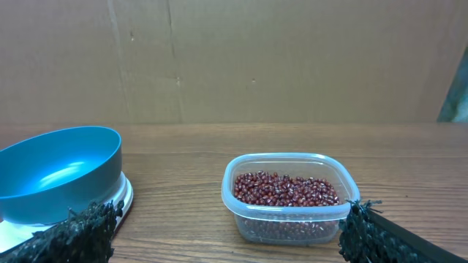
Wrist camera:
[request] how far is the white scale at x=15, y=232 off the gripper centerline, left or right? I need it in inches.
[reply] left by 10.4
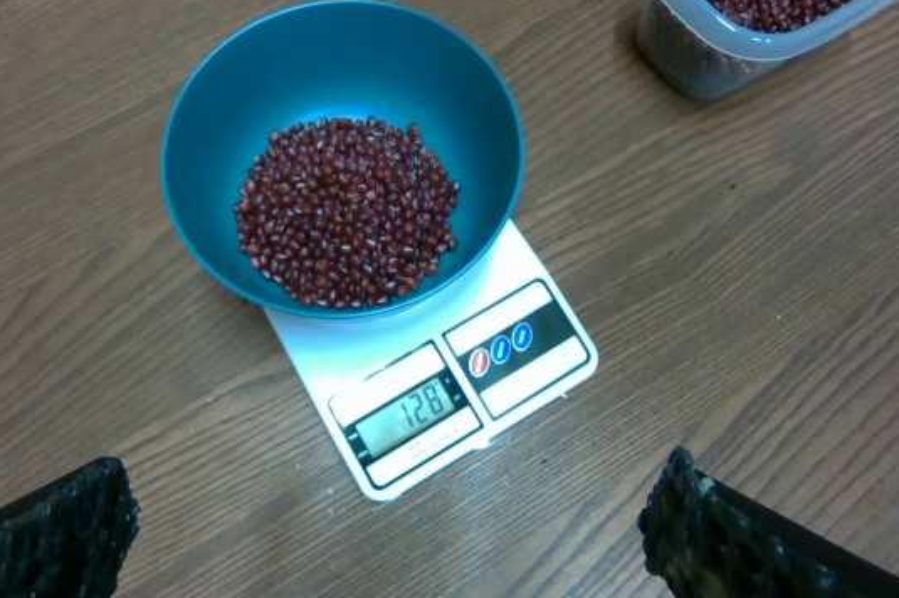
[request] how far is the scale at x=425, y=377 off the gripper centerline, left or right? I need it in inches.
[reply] right by 0.6
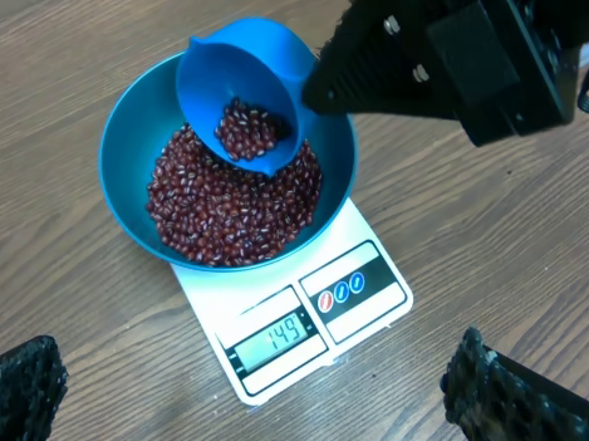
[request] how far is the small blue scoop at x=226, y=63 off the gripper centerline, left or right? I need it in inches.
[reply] left by 0.8
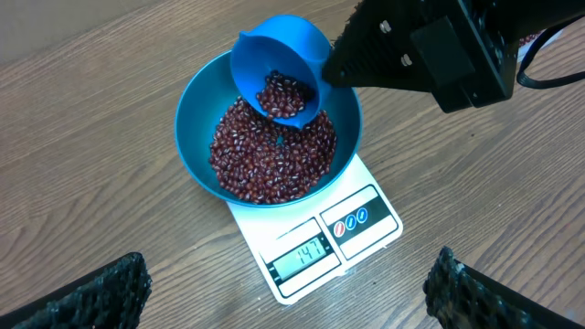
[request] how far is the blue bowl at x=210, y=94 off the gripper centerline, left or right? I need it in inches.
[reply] left by 3.3
